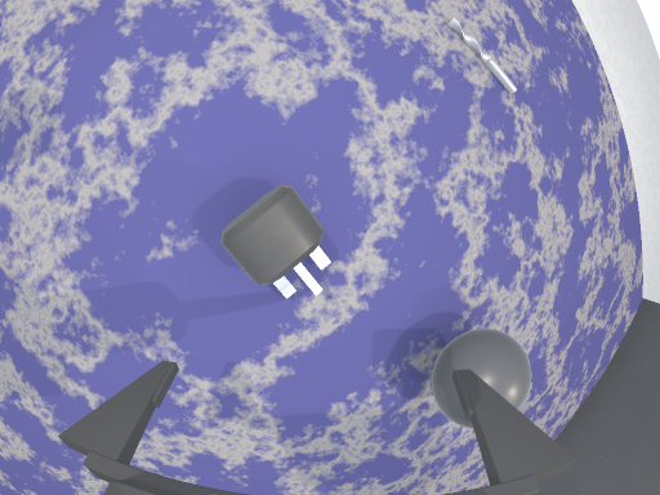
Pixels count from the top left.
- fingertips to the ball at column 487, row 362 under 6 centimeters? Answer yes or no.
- No.
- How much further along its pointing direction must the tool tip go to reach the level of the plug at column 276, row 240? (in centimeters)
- 3.3 centimeters.
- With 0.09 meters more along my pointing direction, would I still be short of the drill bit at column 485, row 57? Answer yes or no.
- Yes.
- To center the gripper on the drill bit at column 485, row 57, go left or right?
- Right.
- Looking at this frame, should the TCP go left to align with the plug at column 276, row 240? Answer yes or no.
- Yes.
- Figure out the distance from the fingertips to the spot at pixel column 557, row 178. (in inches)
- 9.8 inches.
